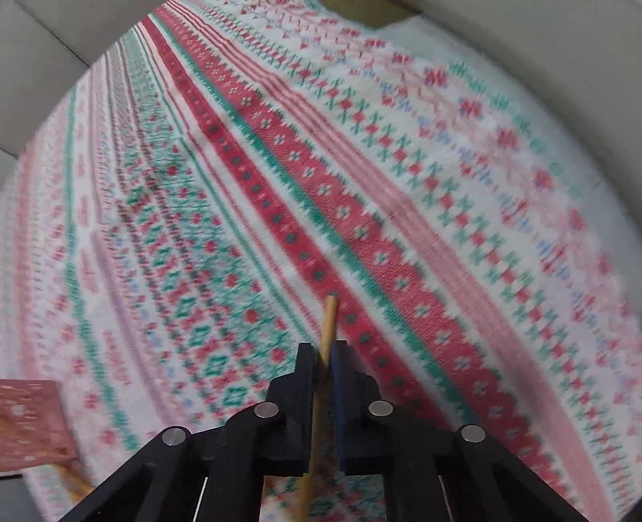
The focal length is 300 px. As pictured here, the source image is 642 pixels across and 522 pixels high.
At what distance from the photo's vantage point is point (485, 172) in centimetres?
12.4

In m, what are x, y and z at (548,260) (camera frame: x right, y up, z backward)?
(0.105, 0.005, -0.110)

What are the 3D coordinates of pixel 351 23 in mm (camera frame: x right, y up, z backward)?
(22, 189, -170)

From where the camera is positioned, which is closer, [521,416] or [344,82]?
[521,416]

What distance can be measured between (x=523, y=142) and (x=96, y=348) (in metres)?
0.29

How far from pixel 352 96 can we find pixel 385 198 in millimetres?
67

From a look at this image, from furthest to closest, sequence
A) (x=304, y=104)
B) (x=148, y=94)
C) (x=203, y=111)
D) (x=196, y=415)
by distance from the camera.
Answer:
(x=148, y=94)
(x=203, y=111)
(x=304, y=104)
(x=196, y=415)

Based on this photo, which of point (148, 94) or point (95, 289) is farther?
point (148, 94)

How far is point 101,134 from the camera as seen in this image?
21.0 centimetres

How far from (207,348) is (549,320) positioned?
0.535ft

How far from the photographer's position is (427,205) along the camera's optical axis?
128mm

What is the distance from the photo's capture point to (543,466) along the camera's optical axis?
0.296 ft

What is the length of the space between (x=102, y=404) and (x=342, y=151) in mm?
216

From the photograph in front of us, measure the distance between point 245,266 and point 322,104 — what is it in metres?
0.10

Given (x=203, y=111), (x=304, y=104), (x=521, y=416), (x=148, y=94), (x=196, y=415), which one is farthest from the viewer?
(x=148, y=94)

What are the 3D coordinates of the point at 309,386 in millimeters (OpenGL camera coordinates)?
(-4, -31, -77)

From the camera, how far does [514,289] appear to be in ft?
0.37

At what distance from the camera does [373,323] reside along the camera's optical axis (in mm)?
123

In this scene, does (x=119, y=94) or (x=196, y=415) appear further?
(x=119, y=94)

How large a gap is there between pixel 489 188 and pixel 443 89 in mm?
67

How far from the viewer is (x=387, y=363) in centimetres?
11.9

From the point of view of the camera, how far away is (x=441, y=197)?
0.13m

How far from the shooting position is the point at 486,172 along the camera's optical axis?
0.12 metres
